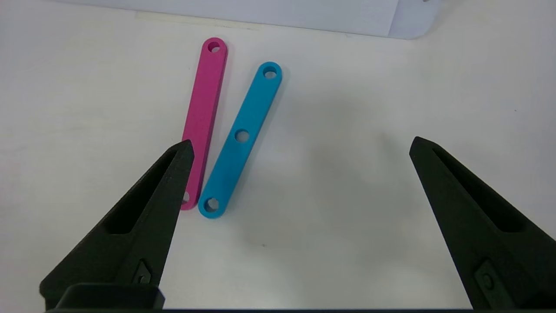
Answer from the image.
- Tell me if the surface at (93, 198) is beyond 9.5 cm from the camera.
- Yes
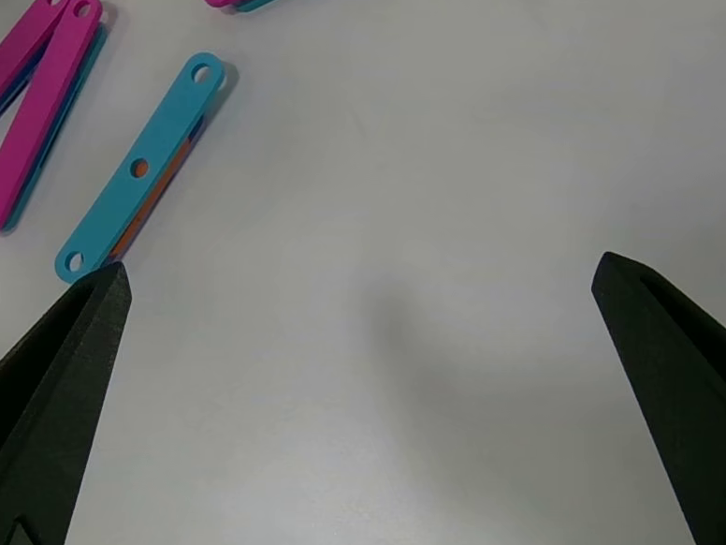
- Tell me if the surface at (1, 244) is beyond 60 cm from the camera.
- No
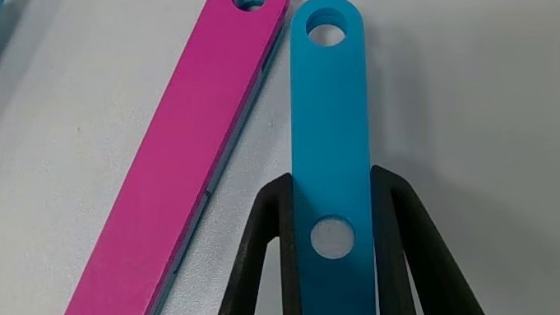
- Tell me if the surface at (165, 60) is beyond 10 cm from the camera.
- Yes
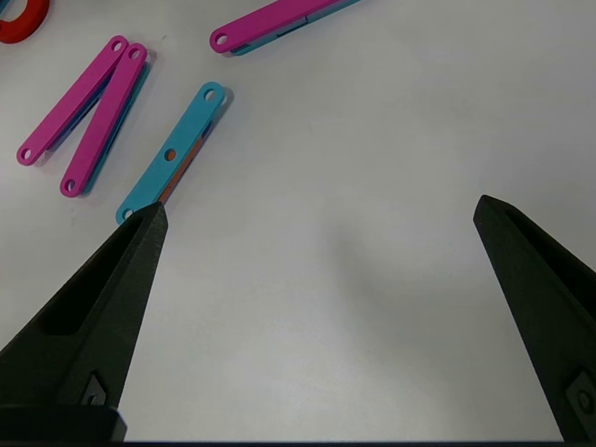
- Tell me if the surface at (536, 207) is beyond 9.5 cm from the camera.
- Yes
